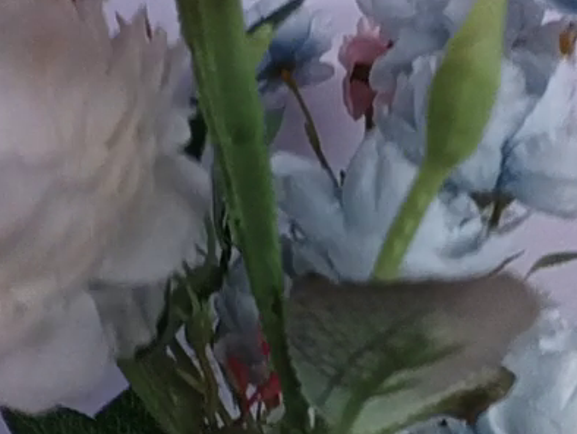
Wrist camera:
Prompt: Report the depth value at the point at x=494, y=301. Answer in cm.
Response: Depth: 5.9 centimeters.

Prompt: Now determine: the point at x=349, y=18 or the point at x=467, y=357, which is farther from the camera?
Response: That would be the point at x=349, y=18.

Prompt: Give me the range from the camera to the point at x=527, y=264. Answer in cm.
Response: 49.9 centimeters from the camera.

Prompt: what depth is the point at x=541, y=191 at
Answer in cm.
Response: I'd estimate 10.5 centimeters.

Prompt: What's farther from the viewpoint: the point at x=394, y=379 or the point at x=557, y=430?
Response: The point at x=557, y=430 lies farther out.

